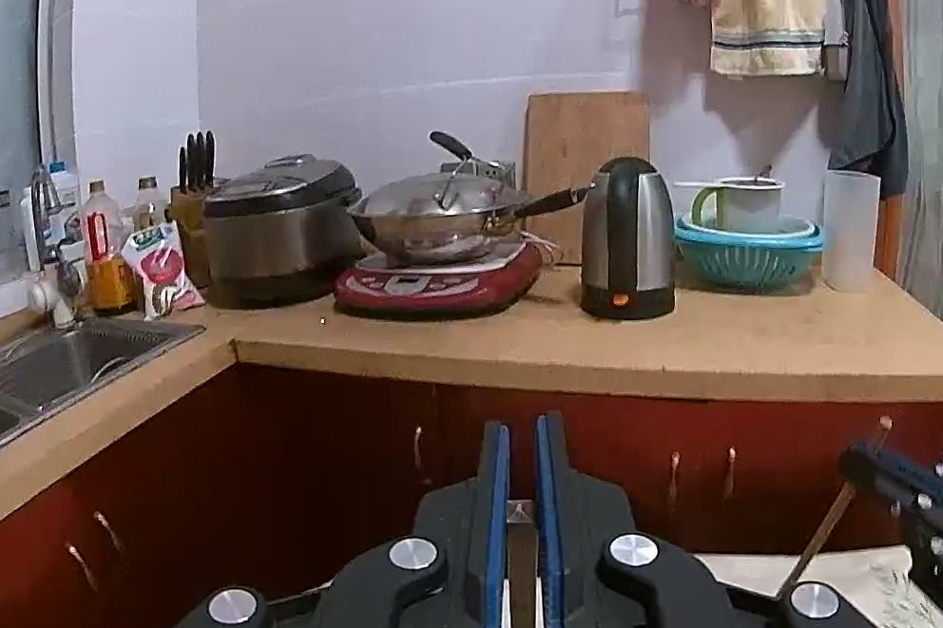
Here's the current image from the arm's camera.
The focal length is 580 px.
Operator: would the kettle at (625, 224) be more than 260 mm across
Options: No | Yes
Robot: No
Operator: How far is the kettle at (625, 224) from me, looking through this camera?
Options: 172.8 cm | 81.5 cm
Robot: 81.5 cm
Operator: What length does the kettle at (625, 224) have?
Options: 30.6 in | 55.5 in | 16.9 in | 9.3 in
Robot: 9.3 in
